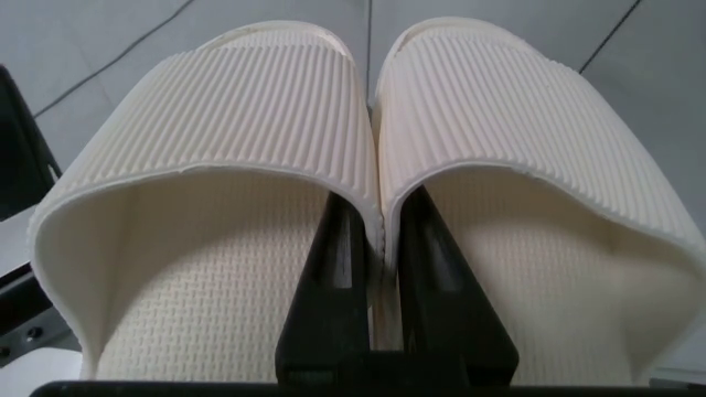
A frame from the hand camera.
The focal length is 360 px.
Question: distance camera pixel (x=642, y=127)
a: 20.0 centimetres b: 37.0 centimetres c: 10.8 centimetres
Answer: b

